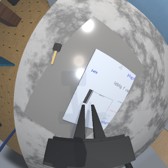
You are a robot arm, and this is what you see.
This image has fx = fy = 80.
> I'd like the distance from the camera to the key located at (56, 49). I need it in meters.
Roughly 0.156 meters.
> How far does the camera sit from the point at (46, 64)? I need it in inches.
Close to 6.5 inches.
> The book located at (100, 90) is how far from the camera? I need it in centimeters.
I'd say 17.6 centimeters.
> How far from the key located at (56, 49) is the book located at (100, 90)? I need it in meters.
It's about 0.142 meters.
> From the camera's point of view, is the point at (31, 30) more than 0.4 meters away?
yes
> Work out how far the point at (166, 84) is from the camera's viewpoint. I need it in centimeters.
Maybe 22.7 centimeters.
